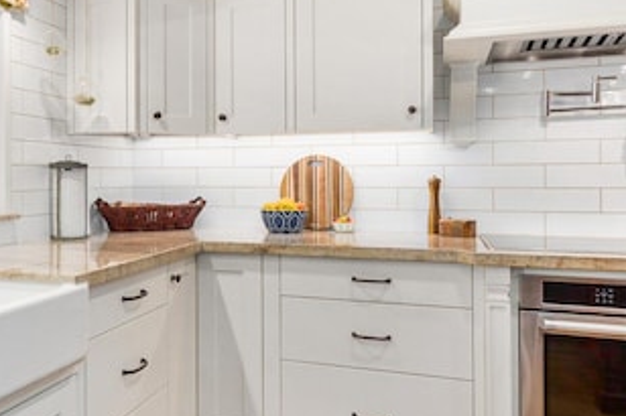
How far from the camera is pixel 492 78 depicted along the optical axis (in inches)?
113

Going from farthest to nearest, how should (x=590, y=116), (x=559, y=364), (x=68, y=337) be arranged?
(x=590, y=116) > (x=559, y=364) > (x=68, y=337)

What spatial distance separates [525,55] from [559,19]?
1.39ft

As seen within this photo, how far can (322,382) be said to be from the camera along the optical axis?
242 centimetres

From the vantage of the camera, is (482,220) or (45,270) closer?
(45,270)

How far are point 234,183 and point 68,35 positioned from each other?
108 cm

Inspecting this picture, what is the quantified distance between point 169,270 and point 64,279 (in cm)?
65

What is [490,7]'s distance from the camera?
232 centimetres

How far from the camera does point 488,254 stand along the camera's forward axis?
86.1 inches

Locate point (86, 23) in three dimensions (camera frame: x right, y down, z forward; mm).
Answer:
(-1045, -853, 2709)

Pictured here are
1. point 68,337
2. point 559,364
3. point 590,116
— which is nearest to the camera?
point 68,337

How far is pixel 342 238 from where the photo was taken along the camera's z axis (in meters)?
2.65

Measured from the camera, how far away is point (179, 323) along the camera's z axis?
7.66ft

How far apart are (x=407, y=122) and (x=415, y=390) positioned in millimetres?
1056

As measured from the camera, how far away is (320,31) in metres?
2.75

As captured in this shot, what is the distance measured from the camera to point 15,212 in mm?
2383

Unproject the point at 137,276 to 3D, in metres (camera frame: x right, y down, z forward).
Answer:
(-0.58, 0.23, 2.00)

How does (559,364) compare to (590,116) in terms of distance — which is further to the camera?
(590,116)

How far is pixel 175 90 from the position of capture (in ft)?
9.10

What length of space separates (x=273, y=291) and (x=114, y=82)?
3.86 ft

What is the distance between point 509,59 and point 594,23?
54 cm

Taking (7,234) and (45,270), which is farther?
(7,234)

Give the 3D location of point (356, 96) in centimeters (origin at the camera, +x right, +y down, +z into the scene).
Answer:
(17, -48, 272)
